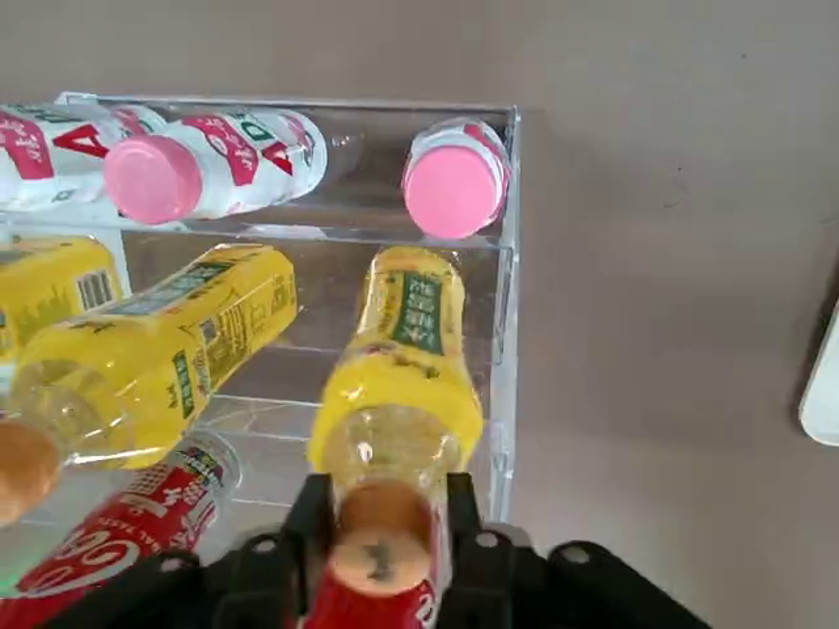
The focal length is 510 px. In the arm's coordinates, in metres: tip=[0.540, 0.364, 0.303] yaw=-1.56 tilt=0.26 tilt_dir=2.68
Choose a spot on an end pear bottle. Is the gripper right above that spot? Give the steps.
End pear bottle: at (400, 380)
Going straight down, the gripper lands at: (393, 494)
Gap right in the picture ≈ -0.003 m
Gap up in the picture ≈ 0.023 m
Picture right, in the arm's axes = (cos(yaw), sin(yaw)) = (cos(-1.56), sin(-1.56)) = (0.011, -1.000)
Picture up, in the arm's axes = (-sin(yaw), cos(yaw)) = (1.000, 0.011)
Move = gap right × picture right + gap up × picture up = -0.003 × (0.011, -1.000) + 0.023 × (1.000, 0.011) = (0.023, 0.003) m
Target = tip + move = (0.540, 0.364) + (0.023, 0.003) = (0.563, 0.367) m
Length of the move = √(0.023² + 0.003²) = 0.023 m
Lined up (within 0.02 m)? 0.023 ≥ 0.02, so no
